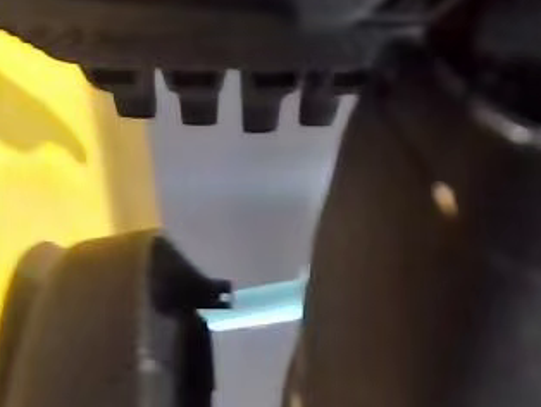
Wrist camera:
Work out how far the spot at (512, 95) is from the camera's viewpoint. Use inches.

2.0

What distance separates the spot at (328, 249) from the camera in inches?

2.8

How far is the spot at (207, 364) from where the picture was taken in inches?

3.7

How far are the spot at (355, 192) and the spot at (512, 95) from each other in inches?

0.8

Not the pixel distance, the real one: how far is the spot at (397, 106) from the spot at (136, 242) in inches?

2.1

